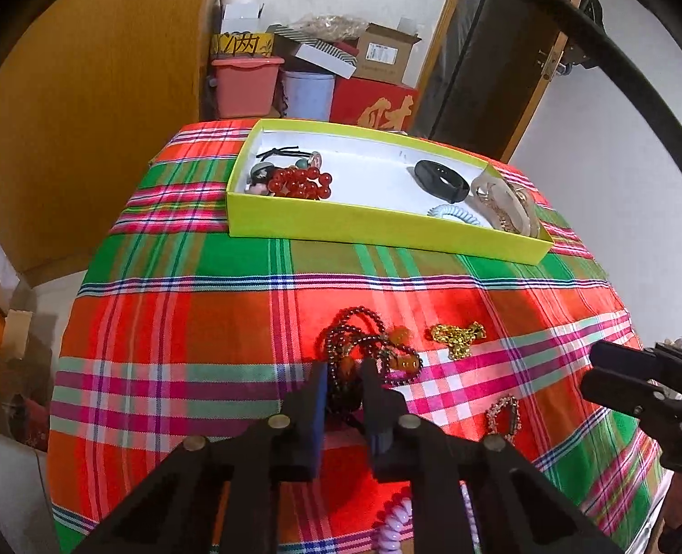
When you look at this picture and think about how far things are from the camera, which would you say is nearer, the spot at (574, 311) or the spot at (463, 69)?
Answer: Should be the spot at (574, 311).
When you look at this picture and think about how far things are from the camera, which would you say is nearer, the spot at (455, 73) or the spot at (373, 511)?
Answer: Should be the spot at (373, 511).
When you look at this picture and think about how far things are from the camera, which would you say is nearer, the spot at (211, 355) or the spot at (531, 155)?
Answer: Should be the spot at (211, 355).
